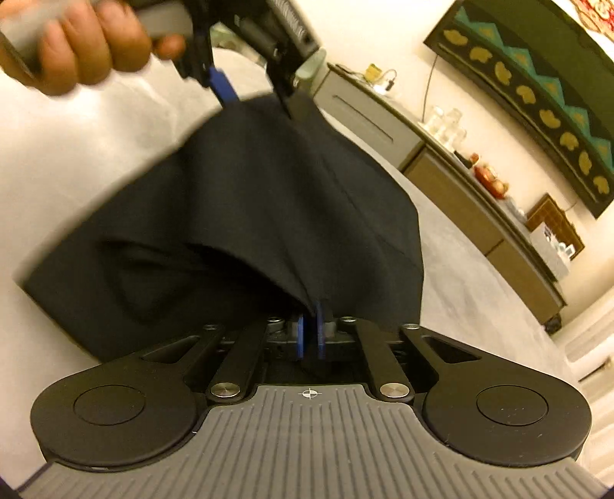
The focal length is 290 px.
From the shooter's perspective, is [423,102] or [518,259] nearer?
[518,259]

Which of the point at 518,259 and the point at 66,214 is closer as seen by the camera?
the point at 66,214

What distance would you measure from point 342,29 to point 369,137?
0.854 meters

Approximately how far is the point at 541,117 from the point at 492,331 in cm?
142.2

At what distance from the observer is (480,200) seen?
118.6 cm

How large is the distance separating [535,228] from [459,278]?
1441 millimetres

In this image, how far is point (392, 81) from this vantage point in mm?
1397

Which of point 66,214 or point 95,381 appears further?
point 66,214

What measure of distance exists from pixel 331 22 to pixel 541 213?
5.796 ft

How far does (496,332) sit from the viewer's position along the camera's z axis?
0.344 meters

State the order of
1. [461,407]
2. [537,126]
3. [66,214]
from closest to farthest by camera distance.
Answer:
[461,407] → [66,214] → [537,126]

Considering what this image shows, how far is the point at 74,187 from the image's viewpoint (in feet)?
0.541

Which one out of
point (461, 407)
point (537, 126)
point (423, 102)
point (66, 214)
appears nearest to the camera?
point (461, 407)

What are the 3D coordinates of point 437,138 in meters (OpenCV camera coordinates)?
(0.630, -0.547, 1.286)

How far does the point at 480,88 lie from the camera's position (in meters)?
1.230

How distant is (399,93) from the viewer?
1.483 meters

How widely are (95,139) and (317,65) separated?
1.718 meters

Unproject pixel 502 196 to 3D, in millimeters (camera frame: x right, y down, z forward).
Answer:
(964, -255, 1220)

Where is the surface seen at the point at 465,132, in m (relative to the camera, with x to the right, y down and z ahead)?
(0.772, -0.578, 1.226)

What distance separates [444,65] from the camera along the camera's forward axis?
1.275 m

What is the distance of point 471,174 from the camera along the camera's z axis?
1.233 meters

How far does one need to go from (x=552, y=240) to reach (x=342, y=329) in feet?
5.011

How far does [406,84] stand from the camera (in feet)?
4.711
